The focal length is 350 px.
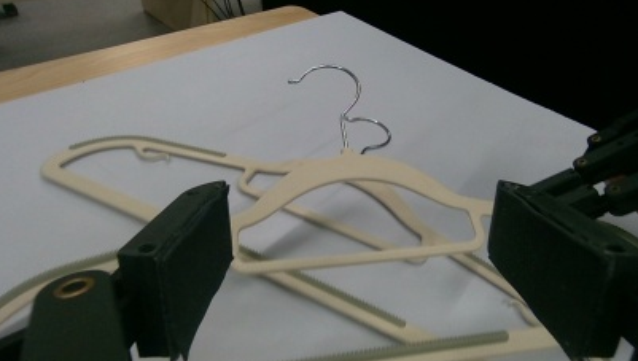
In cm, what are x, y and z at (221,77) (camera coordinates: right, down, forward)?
(-10.7, -11.4, 38.2)

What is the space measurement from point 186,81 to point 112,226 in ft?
0.621

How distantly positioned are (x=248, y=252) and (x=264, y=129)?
136 millimetres

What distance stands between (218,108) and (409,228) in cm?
21.4

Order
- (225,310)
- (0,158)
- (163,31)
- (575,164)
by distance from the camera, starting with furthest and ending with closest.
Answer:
(163,31) > (0,158) > (575,164) > (225,310)

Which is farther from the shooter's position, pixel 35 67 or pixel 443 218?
pixel 35 67

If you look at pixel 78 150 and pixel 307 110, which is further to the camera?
pixel 307 110

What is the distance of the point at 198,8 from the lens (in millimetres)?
1533

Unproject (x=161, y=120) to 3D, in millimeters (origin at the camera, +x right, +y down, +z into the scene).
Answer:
(-144, -56, 318)

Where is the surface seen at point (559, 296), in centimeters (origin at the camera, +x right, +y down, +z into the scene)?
(5.1, 2.5, 7.2)

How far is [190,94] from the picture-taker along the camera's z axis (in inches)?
13.85

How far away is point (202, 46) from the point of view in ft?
1.524

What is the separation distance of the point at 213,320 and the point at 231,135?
0.169 metres

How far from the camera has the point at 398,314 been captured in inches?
8.51

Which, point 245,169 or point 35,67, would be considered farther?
point 35,67

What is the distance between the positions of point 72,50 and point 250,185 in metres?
1.669

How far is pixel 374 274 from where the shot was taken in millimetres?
234

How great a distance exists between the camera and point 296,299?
21.5 cm

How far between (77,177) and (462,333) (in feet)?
0.947

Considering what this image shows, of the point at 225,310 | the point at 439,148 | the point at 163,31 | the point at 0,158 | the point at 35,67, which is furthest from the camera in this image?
the point at 163,31

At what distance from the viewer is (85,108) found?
315 mm

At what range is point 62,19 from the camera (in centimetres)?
165.7

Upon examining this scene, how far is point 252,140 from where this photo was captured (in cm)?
31.4
